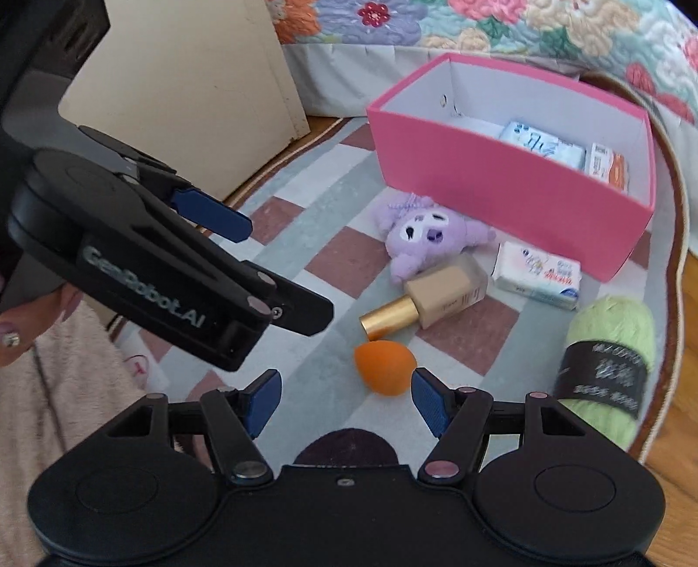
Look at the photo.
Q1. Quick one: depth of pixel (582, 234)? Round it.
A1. approx. 0.21 metres

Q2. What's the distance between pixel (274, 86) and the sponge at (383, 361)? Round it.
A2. approx. 0.37 metres

